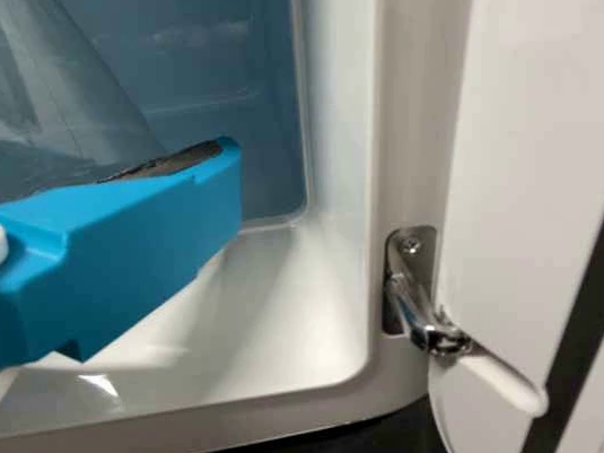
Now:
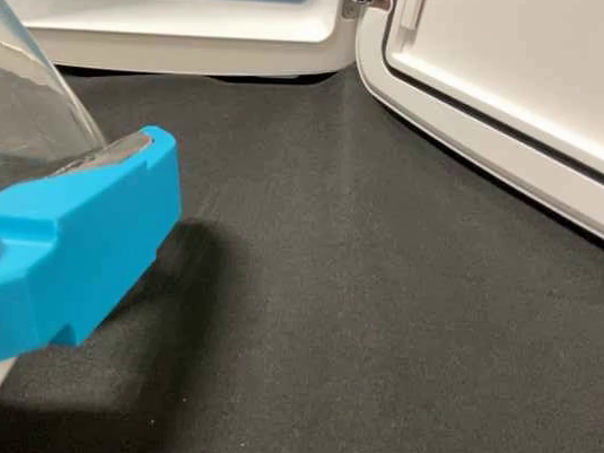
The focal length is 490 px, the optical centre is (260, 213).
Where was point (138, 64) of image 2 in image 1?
out of view
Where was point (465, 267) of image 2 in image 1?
out of view
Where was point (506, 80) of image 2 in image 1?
out of view
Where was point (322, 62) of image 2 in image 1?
[356, 406]
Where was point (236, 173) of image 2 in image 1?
out of view
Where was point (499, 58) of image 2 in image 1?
out of view
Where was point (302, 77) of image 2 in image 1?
[318, 432]
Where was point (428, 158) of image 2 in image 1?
out of view
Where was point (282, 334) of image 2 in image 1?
out of view
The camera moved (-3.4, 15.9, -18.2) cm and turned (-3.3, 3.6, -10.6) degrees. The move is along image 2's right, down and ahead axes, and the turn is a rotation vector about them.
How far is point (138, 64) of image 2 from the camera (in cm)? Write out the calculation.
In image 1: out of view, so can't triangulate
Estimated depth ≈ 33.0 cm
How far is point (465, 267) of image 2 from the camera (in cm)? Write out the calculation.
In image 1: out of view, so can't triangulate
Estimated depth ≈ 20.8 cm
